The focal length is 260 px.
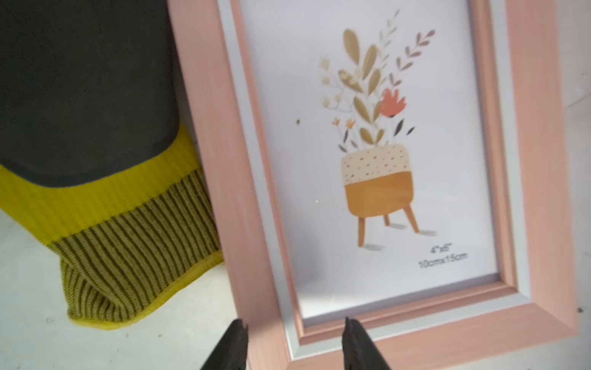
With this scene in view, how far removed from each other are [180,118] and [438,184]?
11.5cm

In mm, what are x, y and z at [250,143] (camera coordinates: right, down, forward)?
(-18, -16, 106)

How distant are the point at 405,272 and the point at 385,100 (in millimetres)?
72

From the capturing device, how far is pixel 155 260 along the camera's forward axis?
110mm

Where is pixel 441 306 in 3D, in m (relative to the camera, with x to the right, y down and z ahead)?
(0.066, 0.051, 0.114)

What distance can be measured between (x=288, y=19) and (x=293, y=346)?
0.131m

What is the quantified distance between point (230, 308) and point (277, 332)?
0.028 m

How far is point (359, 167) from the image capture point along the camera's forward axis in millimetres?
112

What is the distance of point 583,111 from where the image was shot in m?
0.119

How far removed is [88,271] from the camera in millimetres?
108

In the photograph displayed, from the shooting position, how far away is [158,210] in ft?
0.357

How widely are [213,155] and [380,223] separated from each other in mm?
76

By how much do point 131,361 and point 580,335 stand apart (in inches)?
9.10

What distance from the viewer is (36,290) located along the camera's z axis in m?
0.124

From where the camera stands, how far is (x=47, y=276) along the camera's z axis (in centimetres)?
12.4

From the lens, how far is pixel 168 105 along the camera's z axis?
0.105 m

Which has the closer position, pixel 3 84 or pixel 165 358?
pixel 3 84

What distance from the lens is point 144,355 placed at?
128 mm

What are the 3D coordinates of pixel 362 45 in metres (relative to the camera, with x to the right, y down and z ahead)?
(0.029, -0.055, 0.109)

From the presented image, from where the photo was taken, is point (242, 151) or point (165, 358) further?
point (165, 358)
